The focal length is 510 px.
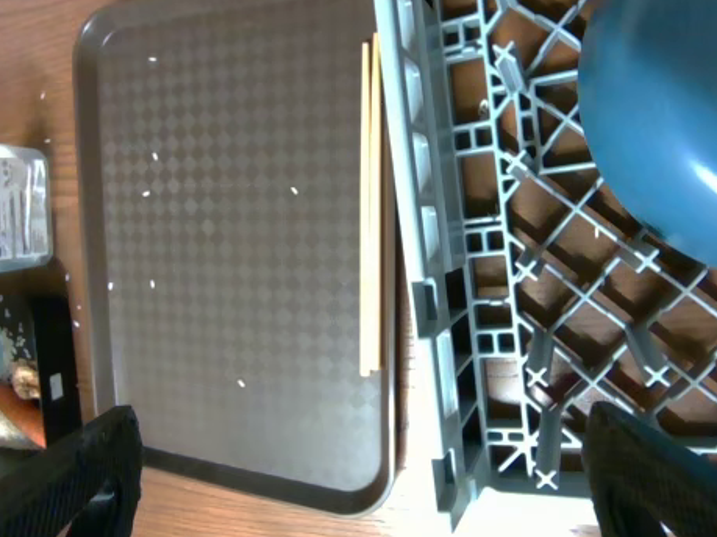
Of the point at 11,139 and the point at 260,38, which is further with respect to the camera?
the point at 11,139

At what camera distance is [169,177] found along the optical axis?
1.428 ft

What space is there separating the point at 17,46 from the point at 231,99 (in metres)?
0.261

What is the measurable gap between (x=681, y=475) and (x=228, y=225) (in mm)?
382

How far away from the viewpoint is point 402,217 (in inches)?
10.20

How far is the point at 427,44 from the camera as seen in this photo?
0.975ft

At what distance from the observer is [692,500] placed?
2.83 inches

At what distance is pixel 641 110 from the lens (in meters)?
0.208

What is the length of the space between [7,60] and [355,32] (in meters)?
0.375

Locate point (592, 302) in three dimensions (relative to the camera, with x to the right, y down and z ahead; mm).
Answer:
(138, 20, 296)

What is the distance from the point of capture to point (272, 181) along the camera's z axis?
39.6cm

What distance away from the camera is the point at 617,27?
0.214 m

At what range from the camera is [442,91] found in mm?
315

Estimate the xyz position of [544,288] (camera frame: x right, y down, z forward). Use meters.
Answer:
(0.121, 0.013, 0.329)

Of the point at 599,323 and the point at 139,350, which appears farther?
the point at 139,350

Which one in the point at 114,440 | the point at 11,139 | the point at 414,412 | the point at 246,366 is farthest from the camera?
the point at 11,139

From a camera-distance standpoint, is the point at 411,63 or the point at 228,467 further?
the point at 228,467

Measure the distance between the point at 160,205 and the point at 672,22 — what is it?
38.9 cm

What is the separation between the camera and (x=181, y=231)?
0.436 meters

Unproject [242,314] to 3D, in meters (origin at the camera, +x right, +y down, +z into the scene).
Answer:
(-0.095, 0.038, 0.422)

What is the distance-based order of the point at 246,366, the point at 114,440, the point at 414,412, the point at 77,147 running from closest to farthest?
the point at 114,440, the point at 414,412, the point at 246,366, the point at 77,147

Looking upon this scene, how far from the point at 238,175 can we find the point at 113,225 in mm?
145

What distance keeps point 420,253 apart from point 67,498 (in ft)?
0.653
